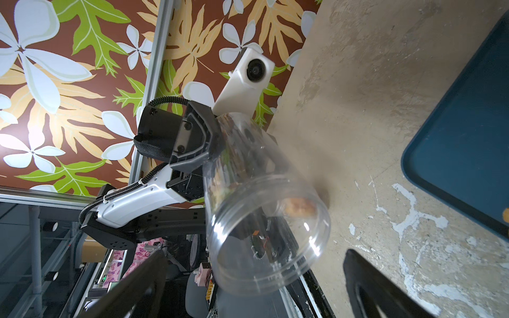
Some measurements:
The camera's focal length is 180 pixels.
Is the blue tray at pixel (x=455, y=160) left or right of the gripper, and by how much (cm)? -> Should be 23.9cm right.
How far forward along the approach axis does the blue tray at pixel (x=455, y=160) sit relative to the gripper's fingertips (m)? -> Approx. 0.129m.
